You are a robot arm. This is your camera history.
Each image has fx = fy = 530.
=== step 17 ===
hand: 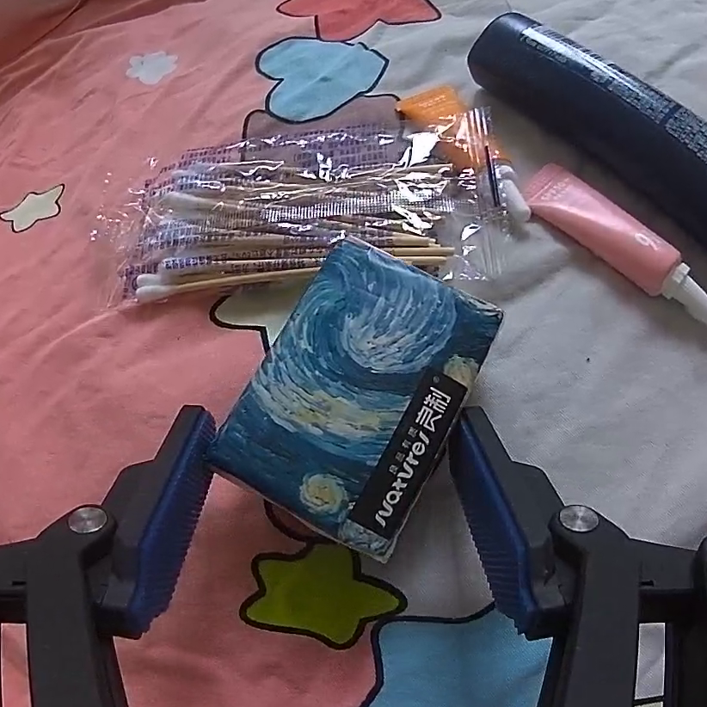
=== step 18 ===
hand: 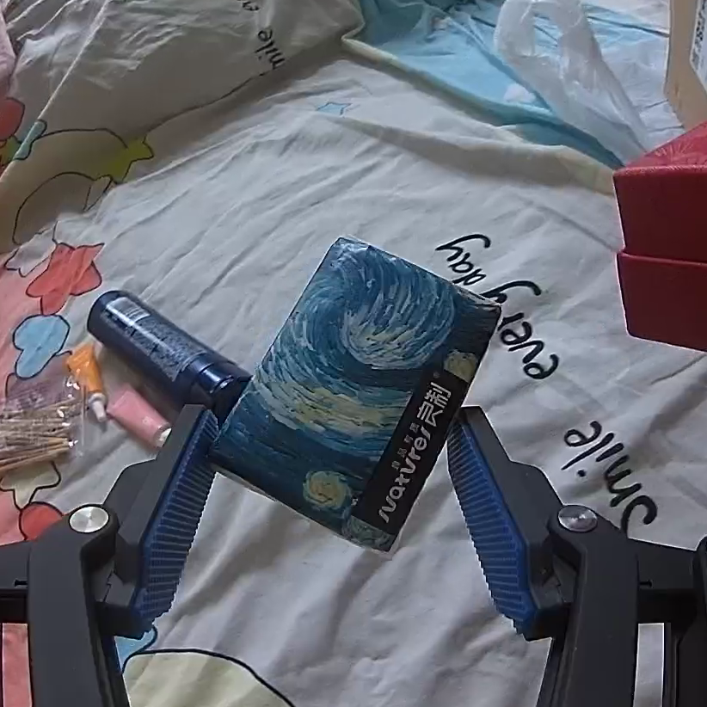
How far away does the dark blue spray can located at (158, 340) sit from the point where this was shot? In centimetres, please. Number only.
30

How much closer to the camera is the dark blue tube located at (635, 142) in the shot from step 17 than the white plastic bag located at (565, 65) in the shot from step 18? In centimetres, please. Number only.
18

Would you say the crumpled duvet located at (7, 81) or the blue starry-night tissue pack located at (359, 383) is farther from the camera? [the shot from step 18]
crumpled duvet

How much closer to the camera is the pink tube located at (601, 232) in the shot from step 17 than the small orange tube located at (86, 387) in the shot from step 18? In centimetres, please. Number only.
17

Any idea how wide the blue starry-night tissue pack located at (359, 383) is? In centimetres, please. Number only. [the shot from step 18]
4

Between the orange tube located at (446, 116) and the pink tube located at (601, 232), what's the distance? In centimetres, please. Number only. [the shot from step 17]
7

